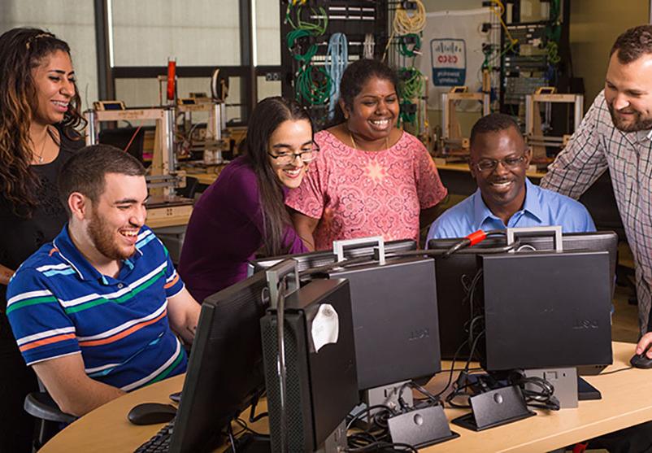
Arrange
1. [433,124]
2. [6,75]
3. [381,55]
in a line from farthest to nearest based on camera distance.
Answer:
[433,124], [381,55], [6,75]

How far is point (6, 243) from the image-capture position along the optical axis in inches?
101

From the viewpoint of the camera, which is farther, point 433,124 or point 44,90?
point 433,124

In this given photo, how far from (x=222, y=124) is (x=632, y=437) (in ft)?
14.4

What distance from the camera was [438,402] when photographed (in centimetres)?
196

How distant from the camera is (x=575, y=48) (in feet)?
25.6

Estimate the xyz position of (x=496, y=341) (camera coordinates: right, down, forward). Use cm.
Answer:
(37, 25, 193)

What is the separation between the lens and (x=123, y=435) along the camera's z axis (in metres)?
1.88

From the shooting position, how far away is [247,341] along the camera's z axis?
5.08 feet

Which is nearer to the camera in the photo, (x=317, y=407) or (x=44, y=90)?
(x=317, y=407)

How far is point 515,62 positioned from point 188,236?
4.65 metres

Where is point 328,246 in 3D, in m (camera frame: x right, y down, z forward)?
(0.01, 0.07, 3.02)

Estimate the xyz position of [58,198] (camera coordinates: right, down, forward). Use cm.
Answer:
(-80, -8, 265)

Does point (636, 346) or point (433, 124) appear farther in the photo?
point (433, 124)

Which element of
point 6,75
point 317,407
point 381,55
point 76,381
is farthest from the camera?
point 381,55

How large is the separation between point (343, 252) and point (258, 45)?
753cm

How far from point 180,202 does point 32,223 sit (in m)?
2.05

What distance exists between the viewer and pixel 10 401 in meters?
2.46

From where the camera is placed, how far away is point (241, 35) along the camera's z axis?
355 inches

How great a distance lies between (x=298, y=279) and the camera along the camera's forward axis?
1.58 metres

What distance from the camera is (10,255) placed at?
2584 millimetres

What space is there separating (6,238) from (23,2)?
18.5 ft

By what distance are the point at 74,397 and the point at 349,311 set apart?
2.53 feet
